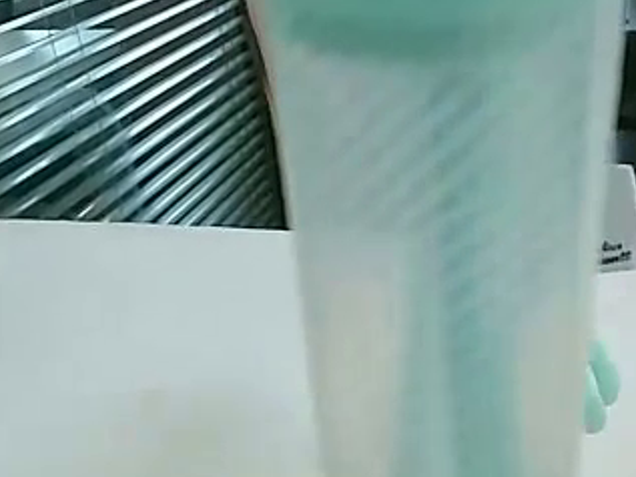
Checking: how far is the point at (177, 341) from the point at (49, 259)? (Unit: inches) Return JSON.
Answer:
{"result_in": 5.3}
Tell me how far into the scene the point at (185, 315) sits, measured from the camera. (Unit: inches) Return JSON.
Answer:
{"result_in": 17.0}
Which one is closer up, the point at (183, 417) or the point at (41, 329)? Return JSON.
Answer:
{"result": "point at (183, 417)"}
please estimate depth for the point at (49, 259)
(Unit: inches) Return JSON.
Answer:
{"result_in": 20.3}
